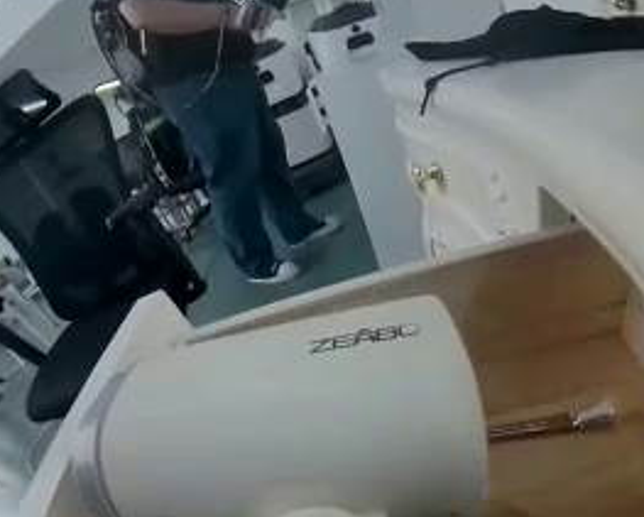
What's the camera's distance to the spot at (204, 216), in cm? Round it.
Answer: 322 centimeters
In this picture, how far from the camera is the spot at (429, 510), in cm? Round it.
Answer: 7 centimeters
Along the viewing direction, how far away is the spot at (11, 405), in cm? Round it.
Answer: 207 centimeters
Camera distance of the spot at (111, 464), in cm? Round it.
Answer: 8 centimeters
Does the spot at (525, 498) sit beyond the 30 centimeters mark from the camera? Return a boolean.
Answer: false
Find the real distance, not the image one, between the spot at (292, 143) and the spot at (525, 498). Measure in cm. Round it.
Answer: 257 centimeters
